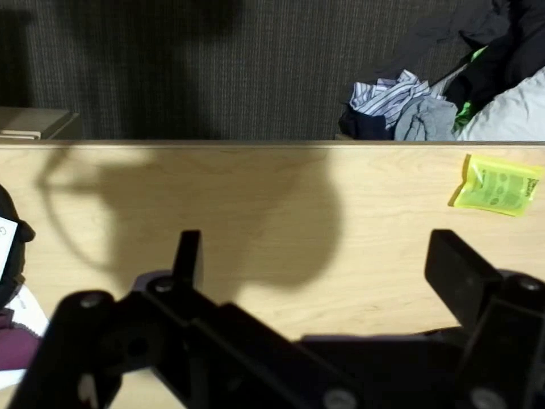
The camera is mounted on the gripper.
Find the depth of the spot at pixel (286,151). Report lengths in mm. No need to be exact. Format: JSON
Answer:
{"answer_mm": 423}
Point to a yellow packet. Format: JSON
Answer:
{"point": [498, 184]}
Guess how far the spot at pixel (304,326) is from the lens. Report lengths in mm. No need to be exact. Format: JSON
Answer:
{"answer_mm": 517}
